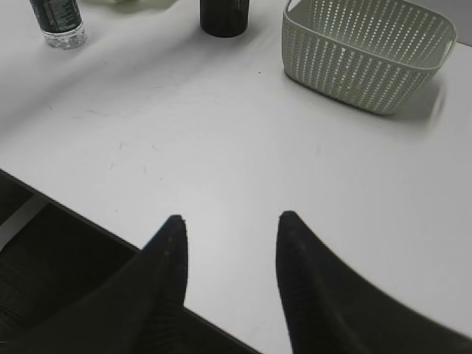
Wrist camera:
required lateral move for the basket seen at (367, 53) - right
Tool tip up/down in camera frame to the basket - up
